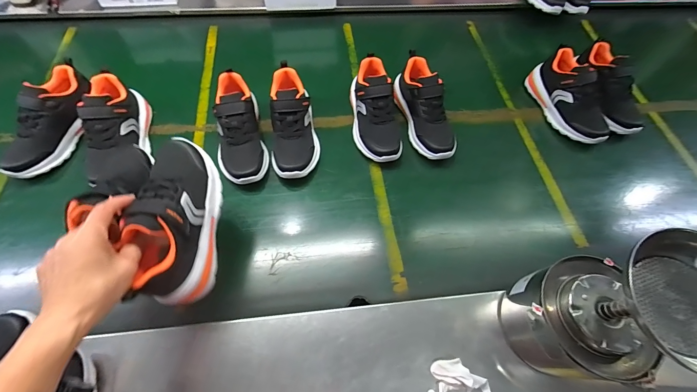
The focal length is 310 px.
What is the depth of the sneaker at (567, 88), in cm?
69.2
